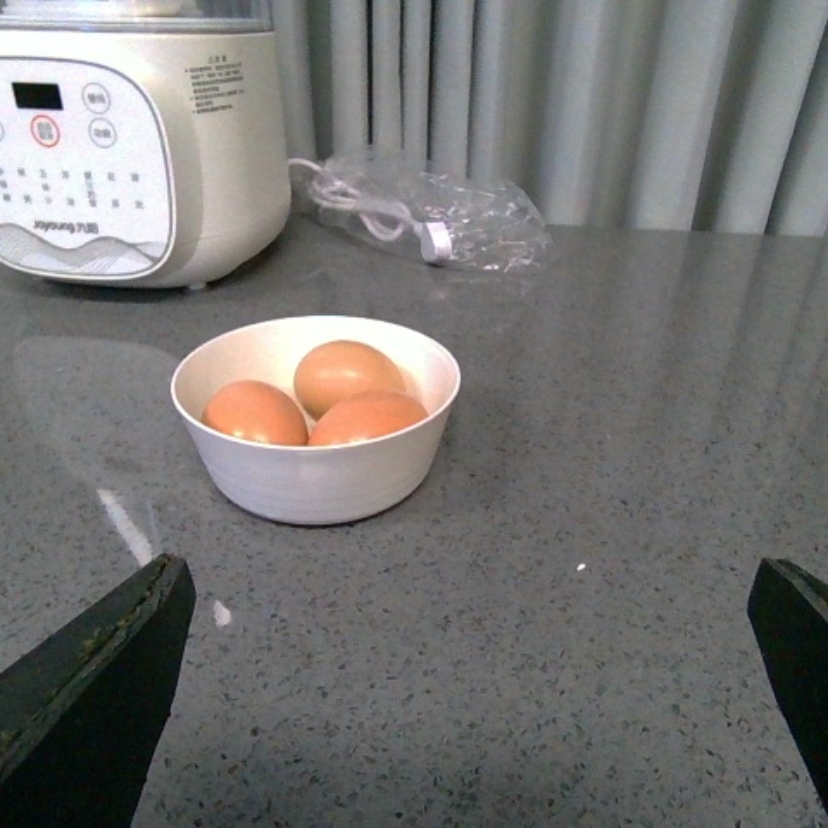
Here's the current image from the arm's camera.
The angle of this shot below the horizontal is 30°.
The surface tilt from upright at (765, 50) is 7°.
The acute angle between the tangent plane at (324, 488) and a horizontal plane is 75°.
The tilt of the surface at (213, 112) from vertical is 2°.
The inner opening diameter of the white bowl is 11.1 centimeters.
